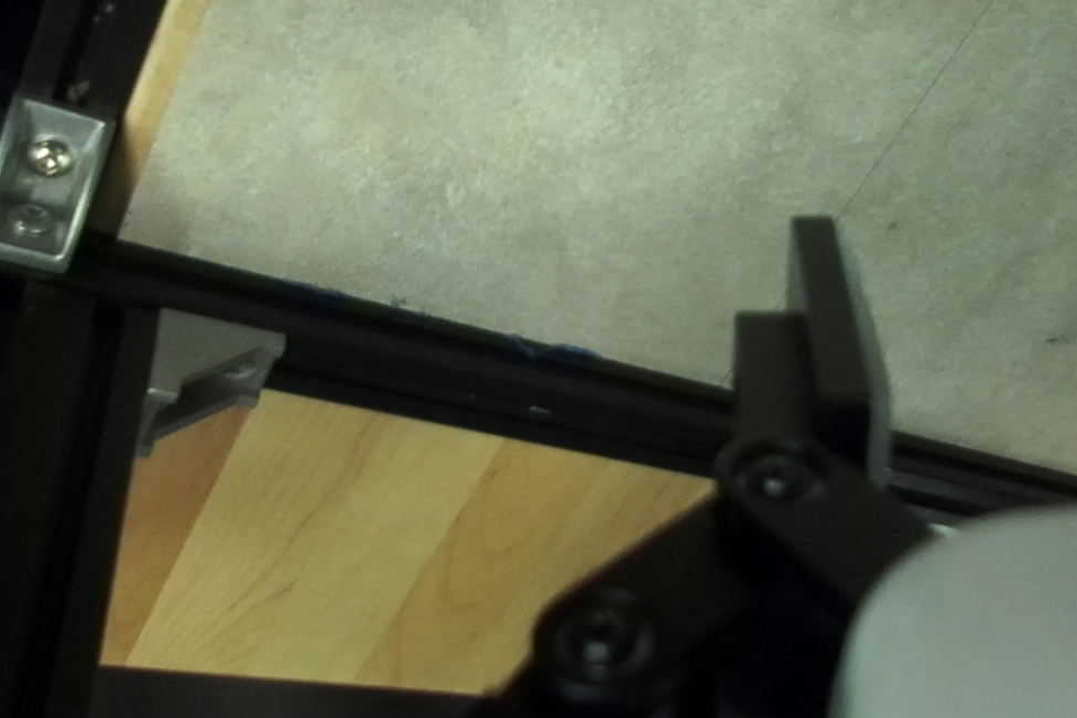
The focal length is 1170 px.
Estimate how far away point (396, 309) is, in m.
0.303
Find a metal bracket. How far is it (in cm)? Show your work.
Position in the image: (53, 140)
Edge pixels: (16, 263), (66, 108)
Apparent span = sqrt((66 - 16)**2 + (263 - 108)**2) = 163 px
Physical span ~ 3.4 cm
Depth = focal length * physical span / apparent span = 1170 * 3.4 / 163 = 24.4 cm
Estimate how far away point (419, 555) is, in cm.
37.3
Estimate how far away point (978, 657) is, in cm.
7.1
